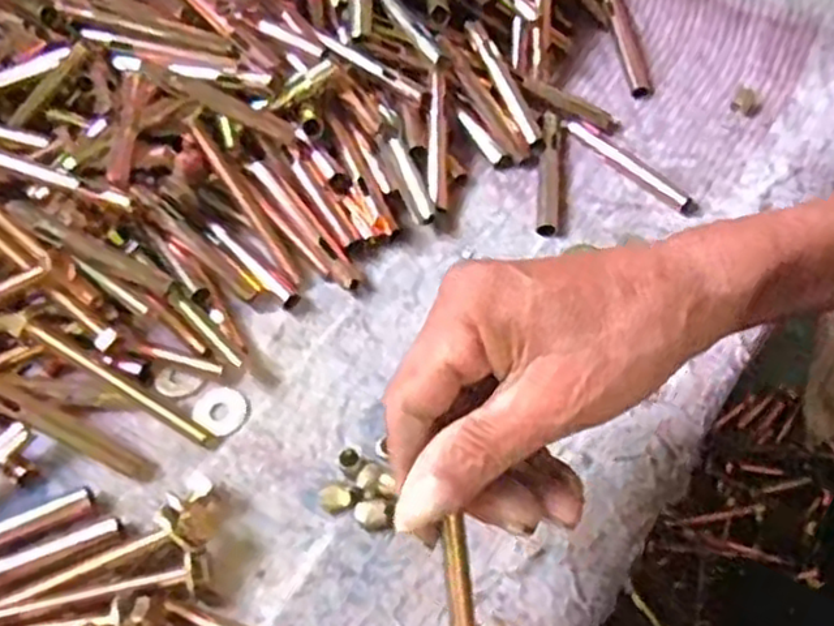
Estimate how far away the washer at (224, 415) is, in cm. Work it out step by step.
Endpoints: (199, 396), (240, 427)
True size ~ 2.5 cm
Size in the image = sqrt((240 - 199)**2 + (427 - 396)**2) = 51 px
Focal length ~ 860 px
Distance from the camera = focal length * true size / size in the image = 860 * 2.5 / 51 = 42.2 cm
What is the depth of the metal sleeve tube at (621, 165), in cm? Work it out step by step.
Endpoints: (566, 119), (695, 212)
True size ~ 9.0 cm
Size in the image = sqrt((695 - 566)**2 + (212 - 119)**2) = 159 px
Distance from the camera = focal length * true size / size in the image = 860 * 9.0 / 159 = 48.7 cm
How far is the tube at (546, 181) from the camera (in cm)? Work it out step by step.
Endpoints: (552, 112), (546, 236)
True size ~ 7.0 cm
Size in the image = sqrt((552 - 546)**2 + (236 - 112)**2) = 124 px
Distance from the camera = focal length * true size / size in the image = 860 * 7.0 / 124 = 48.5 cm
